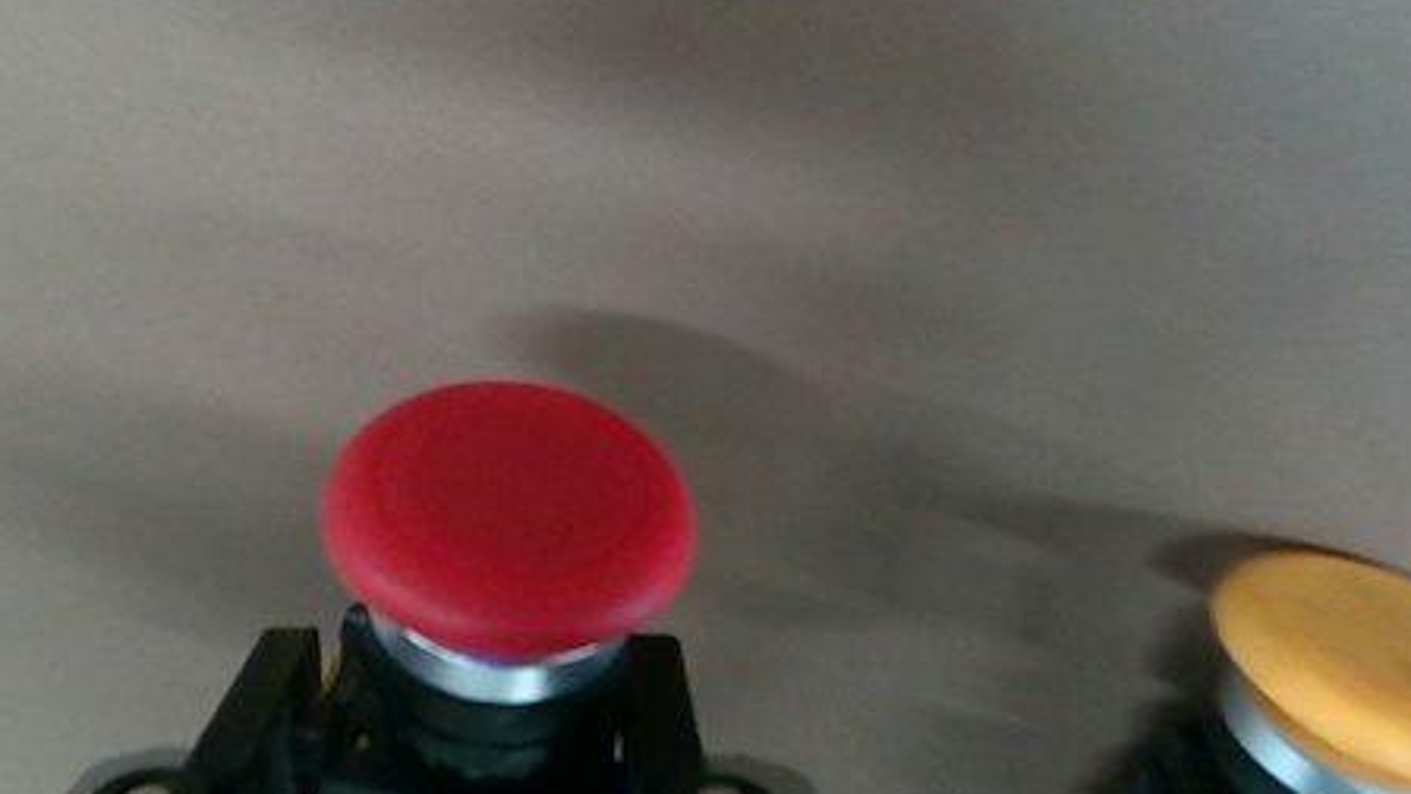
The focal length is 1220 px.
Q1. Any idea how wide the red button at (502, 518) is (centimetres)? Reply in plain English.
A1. The red button at (502, 518) is roughly 4 centimetres across.

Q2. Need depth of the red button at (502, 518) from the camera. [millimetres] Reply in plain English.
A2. Looking through the camera, the red button at (502, 518) is about 126 millimetres away.

